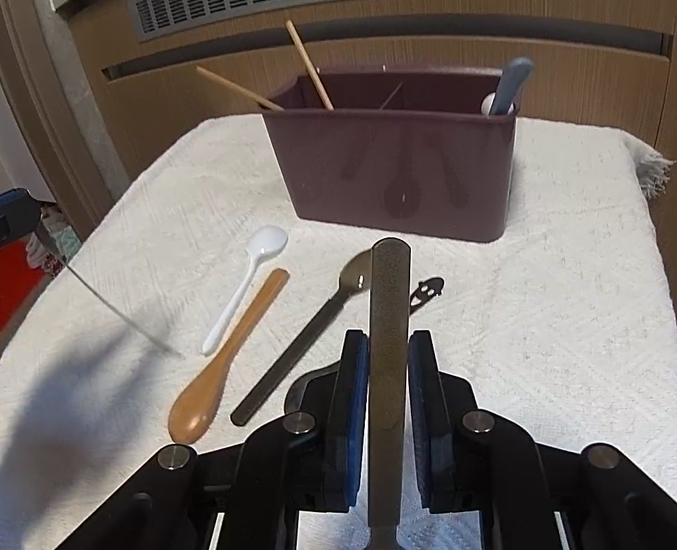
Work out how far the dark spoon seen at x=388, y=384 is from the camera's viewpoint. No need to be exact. Looks like 114 millimeters.
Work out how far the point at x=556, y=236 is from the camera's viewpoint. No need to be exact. Looks like 279 millimeters.
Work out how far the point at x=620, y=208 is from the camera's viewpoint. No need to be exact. Looks like 282 millimeters.
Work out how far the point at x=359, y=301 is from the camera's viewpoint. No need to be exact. Looks like 279 millimeters.
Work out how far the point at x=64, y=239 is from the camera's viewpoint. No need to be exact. Looks like 1325 millimeters.
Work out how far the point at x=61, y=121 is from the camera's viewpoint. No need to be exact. Looks like 607 millimeters.
